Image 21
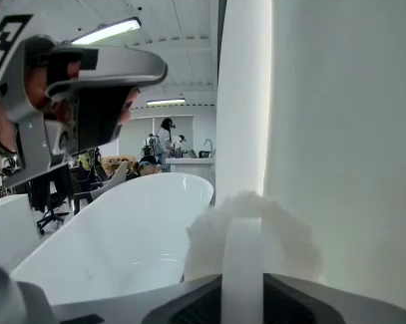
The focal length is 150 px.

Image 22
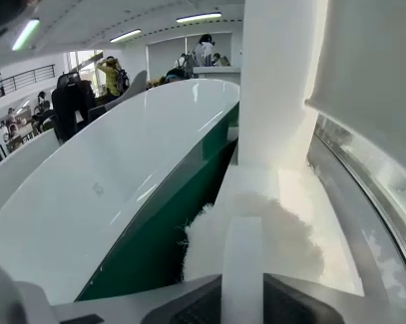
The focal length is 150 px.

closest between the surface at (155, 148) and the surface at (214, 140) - The surface at (214, 140)
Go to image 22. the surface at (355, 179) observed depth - 9.9in
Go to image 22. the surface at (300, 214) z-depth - 9.5in
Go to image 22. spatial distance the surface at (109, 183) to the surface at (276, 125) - 26.2in
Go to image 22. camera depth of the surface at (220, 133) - 17.1in
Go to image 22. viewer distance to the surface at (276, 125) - 13.5in
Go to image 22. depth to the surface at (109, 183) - 25.0in
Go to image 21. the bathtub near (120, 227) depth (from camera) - 30.1in
